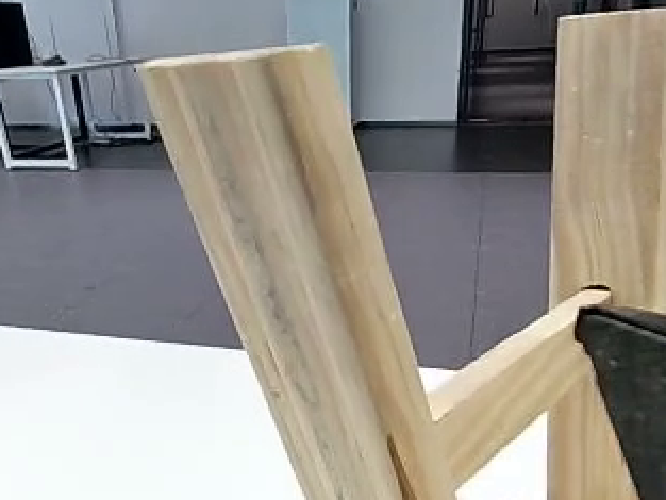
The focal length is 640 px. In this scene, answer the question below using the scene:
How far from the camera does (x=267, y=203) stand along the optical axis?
0.114m

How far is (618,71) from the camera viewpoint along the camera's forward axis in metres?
0.189

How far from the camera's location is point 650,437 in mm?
86

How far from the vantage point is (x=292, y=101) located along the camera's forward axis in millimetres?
108

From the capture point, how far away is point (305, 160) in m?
0.111

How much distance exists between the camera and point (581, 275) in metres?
0.210

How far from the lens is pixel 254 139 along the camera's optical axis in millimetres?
109

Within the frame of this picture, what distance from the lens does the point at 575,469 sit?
0.795ft

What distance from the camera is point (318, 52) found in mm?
108

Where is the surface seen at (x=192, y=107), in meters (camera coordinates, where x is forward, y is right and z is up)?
(0.108, -0.023, 0.023)

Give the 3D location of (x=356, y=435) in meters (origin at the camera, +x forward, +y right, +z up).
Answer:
(0.129, 0.005, -0.038)

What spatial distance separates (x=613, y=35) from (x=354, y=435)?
134 millimetres

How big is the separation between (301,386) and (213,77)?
2.46 inches

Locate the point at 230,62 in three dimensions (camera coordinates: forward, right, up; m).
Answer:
(0.103, -0.016, 0.029)

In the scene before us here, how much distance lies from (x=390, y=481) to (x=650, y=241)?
0.116 metres
